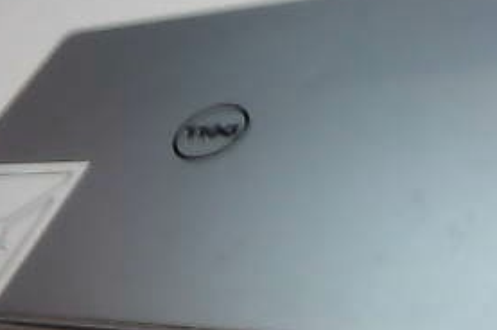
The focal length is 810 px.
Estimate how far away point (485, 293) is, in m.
0.267
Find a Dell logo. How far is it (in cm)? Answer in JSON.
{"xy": [216, 126], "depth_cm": 39.5}
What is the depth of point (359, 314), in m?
0.280
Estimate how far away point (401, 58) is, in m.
0.380
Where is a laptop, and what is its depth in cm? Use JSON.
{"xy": [320, 180], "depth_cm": 33.9}
